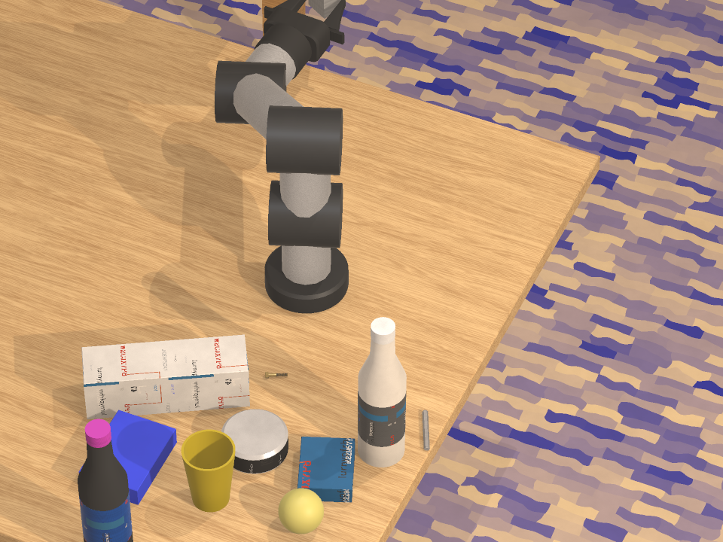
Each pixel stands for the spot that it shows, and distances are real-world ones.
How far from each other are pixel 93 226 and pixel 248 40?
146.3cm

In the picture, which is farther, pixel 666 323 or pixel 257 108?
pixel 666 323

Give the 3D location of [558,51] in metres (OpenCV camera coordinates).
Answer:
(0.369, -0.411, 5.205)

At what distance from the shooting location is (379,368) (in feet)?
11.17

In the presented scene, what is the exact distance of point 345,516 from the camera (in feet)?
11.37

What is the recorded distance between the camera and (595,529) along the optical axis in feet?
14.47

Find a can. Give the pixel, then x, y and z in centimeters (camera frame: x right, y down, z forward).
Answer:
[257, 440], at (-13.1, 21.4, 350.5)

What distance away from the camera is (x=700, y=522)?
4.42m

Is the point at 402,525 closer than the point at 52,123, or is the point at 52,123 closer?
the point at 52,123

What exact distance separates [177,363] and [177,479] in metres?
0.15

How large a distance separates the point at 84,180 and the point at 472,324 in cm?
59.9

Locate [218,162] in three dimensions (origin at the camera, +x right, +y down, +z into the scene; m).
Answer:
(-0.201, -0.153, 3.907)

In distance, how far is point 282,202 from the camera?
11.833 ft

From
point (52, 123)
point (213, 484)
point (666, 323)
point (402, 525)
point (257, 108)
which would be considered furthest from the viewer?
point (666, 323)

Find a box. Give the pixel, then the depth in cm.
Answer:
(327, 467), 348.5 cm

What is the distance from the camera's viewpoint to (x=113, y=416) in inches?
140.75

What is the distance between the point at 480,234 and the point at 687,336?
987 mm

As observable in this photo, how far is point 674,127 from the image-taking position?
506.1 centimetres

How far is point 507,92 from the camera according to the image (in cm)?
512.6
